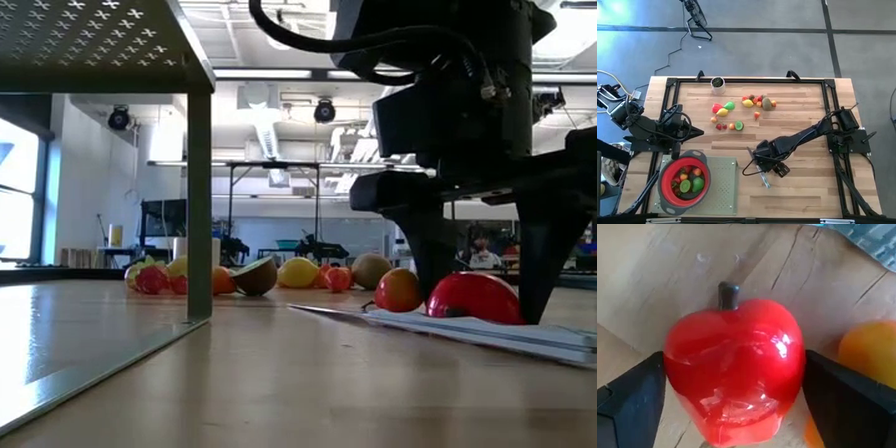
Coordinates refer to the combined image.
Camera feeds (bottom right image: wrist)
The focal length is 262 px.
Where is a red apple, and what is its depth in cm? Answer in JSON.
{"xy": [735, 368], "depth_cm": 8.5}
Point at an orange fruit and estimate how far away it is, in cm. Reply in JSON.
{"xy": [889, 356], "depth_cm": 7.6}
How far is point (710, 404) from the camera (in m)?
0.09
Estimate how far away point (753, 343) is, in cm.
8.3
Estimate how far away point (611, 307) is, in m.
0.10
